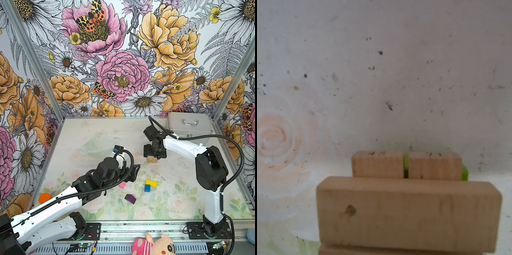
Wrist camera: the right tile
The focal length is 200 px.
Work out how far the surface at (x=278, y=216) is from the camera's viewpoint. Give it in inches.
Depth: 6.1 inches.
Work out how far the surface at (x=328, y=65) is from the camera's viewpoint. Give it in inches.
Depth: 5.4 inches.
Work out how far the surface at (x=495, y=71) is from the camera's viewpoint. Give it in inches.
Depth: 4.8 inches.
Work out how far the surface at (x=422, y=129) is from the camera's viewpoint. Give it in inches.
Depth: 5.2 inches.
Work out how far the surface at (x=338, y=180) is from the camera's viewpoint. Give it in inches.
Depth: 3.4 inches.
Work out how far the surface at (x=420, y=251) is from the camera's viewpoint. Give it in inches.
Depth: 3.2 inches.
